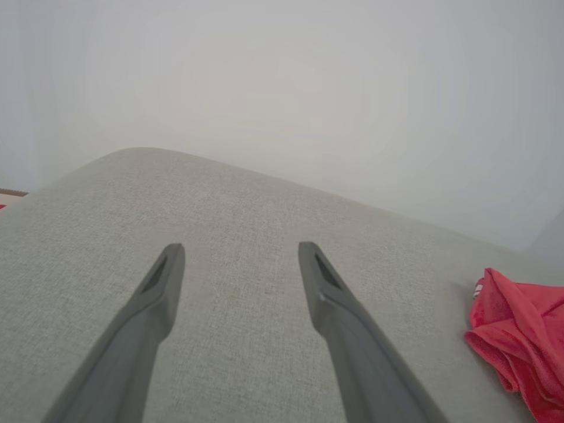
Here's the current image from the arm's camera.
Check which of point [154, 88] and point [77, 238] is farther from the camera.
As for point [154, 88] and point [77, 238], the farther away is point [154, 88].

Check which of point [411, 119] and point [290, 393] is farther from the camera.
As for point [411, 119] and point [290, 393], the farther away is point [411, 119].

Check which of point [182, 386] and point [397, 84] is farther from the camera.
As for point [182, 386] and point [397, 84], the farther away is point [397, 84].

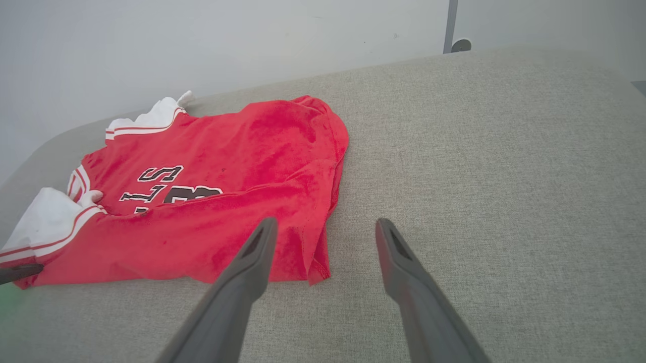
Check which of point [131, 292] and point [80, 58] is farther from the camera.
As for point [131, 292] and point [80, 58], the farther away is point [80, 58].

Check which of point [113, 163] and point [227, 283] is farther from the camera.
As for point [113, 163] and point [227, 283], the farther away is point [113, 163].

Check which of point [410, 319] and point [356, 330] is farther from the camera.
As for point [410, 319] and point [356, 330], the farther away is point [356, 330].

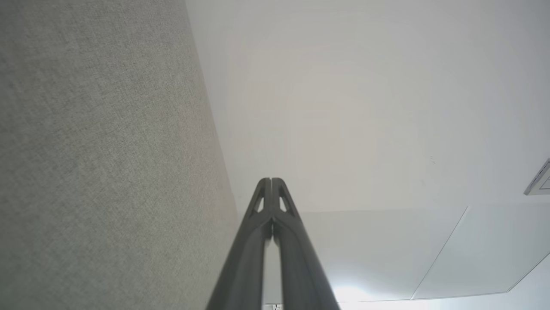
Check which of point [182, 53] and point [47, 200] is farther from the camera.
As for point [182, 53] and point [47, 200], the farther away is point [182, 53].

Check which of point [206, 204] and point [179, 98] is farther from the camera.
As for point [206, 204] and point [179, 98], the farther away is point [206, 204].

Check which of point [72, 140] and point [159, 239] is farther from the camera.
As for point [72, 140] and point [159, 239], the farther away is point [159, 239].

